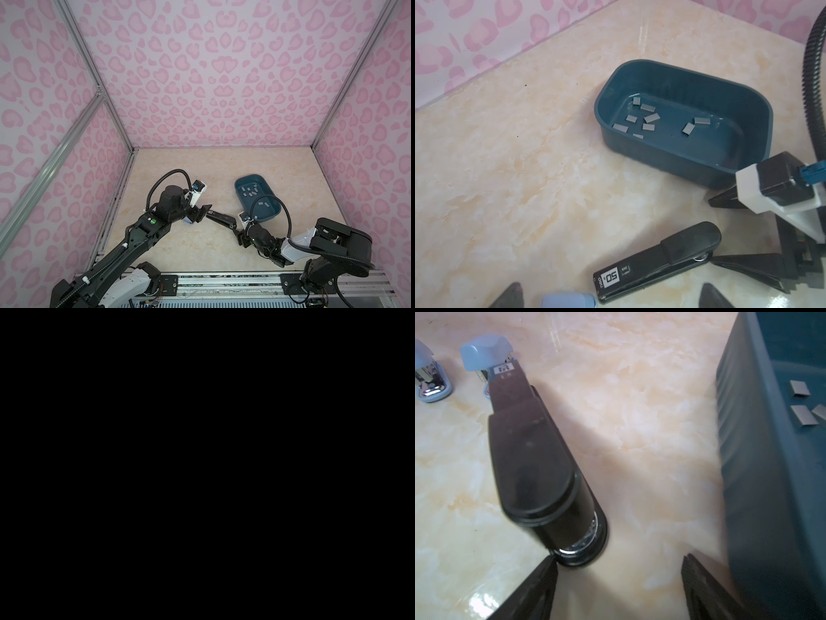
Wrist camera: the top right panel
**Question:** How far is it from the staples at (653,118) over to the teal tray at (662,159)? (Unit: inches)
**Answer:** 4.3

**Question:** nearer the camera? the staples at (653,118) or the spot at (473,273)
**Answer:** spot at (473,273)

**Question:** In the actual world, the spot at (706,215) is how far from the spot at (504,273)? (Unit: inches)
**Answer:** 10.8

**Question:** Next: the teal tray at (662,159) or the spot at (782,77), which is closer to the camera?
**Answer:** teal tray at (662,159)

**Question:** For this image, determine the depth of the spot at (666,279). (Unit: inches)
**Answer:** 10.5

